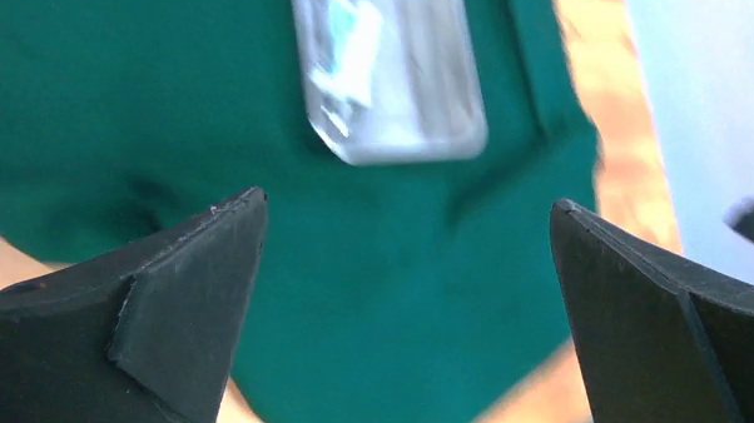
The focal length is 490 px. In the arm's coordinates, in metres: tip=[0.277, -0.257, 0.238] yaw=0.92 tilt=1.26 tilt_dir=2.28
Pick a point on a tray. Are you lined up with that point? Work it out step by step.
Tray: at (377, 30)
Where the gripper would land if lowered vertically: (224, 260)
Offset right in the picture ≈ 0.103 m
Offset up in the picture ≈ 0.211 m
Picture right, in the arm's axes = (cos(yaw), sin(yaw)) = (cos(0.92), sin(0.92)) = (0.606, 0.796)
Picture up, in the arm's axes = (-sin(yaw), cos(yaw)) = (-0.796, 0.606)
Move = offset right × picture right + offset up × picture up = 0.103 × (0.606, 0.796) + 0.211 × (-0.796, 0.606) = (-0.106, 0.210) m
New position = tip + move = (0.277, -0.257) + (-0.106, 0.210) = (0.171, -0.047) m
Length of the move = √((-0.106)² + 0.210²) = 0.235 m
Lined up (within 0.02 m)? 0.235 ≥ 0.02, so no
